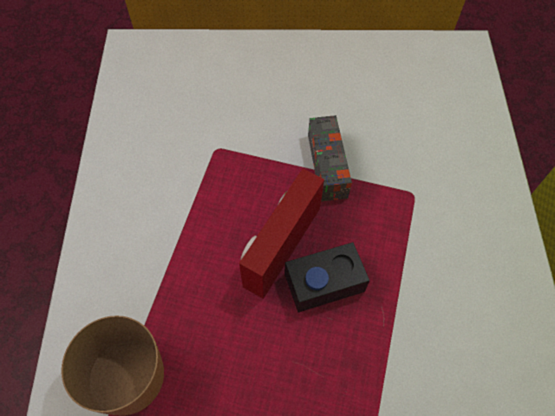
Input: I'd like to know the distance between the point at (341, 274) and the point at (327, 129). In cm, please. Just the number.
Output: 17.6
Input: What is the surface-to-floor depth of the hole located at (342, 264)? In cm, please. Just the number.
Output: 0.5
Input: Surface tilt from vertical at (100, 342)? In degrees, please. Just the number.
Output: 6
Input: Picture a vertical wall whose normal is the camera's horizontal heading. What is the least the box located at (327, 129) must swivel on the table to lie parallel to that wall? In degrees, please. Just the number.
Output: 82
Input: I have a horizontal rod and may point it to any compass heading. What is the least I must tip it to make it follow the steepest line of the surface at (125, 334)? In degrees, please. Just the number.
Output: 84
